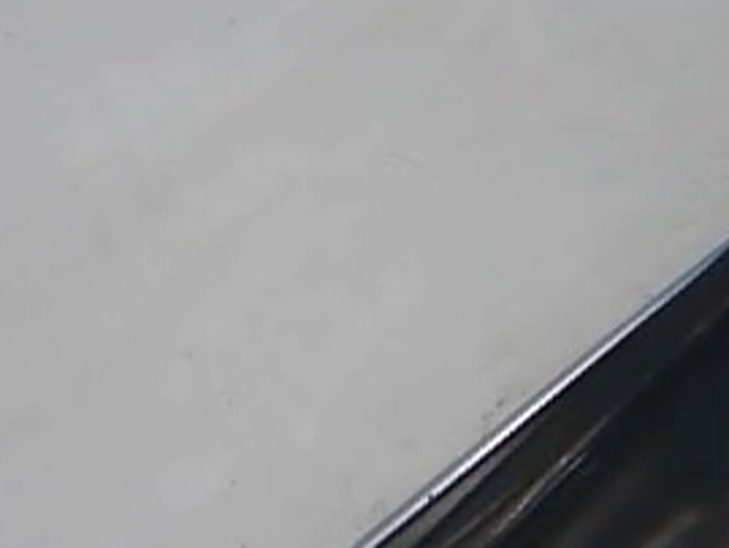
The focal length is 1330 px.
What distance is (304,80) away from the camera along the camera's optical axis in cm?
34.2

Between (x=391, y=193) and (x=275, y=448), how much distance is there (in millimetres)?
72

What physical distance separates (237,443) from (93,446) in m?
0.031

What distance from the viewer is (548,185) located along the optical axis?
12.45 inches

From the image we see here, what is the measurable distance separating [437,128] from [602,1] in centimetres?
6.0

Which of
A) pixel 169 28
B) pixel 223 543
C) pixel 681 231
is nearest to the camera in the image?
pixel 223 543

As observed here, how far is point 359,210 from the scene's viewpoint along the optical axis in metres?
0.316

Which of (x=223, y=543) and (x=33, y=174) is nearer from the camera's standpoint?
(x=223, y=543)

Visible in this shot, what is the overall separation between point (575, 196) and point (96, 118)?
121 mm

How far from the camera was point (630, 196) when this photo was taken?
1.024 feet

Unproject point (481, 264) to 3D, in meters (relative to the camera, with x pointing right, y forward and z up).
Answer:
(0.027, 0.304, 0.002)

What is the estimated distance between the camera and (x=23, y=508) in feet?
0.910

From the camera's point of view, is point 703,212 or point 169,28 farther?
point 169,28

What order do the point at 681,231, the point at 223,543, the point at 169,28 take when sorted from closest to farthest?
the point at 223,543
the point at 681,231
the point at 169,28

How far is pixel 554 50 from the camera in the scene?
1.117ft

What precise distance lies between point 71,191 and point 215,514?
0.096 m

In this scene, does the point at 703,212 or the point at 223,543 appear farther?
the point at 703,212

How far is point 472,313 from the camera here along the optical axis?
29.7 cm

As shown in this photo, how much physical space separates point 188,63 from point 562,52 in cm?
9.6

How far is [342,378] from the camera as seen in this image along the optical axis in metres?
0.289

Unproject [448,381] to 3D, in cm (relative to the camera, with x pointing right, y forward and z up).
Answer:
(1.8, 28.7, -2.3)

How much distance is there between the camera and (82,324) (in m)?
0.303

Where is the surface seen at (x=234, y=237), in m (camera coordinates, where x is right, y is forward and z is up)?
(-0.030, 0.314, 0.008)
